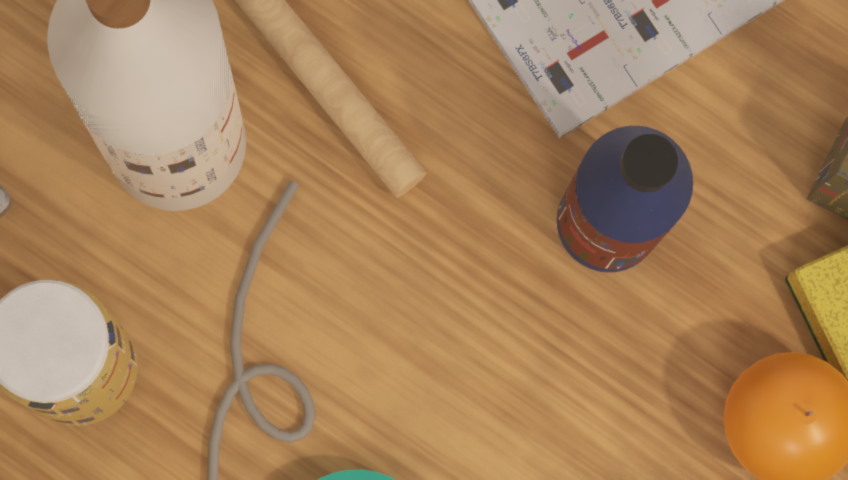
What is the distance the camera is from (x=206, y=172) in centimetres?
110.6

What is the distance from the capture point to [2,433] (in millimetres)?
1148

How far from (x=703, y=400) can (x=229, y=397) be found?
29.4 cm

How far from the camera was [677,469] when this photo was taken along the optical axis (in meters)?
1.159

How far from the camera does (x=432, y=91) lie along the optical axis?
1.198m

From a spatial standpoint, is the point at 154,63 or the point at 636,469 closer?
the point at 154,63

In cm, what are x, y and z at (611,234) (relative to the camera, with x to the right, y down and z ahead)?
(10.7, -0.3, 107.0)

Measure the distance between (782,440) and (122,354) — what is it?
38.6 cm

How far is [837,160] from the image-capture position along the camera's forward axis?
1.142m

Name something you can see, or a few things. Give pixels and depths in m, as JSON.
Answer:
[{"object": "jar", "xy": [64, 353], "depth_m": 1.023}]

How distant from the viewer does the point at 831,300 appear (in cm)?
115.1

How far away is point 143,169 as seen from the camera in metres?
1.063

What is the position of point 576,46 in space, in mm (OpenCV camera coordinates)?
(97, -123, 1197)

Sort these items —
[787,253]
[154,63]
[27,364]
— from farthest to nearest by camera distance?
[787,253] → [27,364] → [154,63]

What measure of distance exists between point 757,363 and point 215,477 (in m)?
0.335

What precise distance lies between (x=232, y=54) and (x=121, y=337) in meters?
0.217

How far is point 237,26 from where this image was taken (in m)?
1.201

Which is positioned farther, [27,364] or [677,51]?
[677,51]
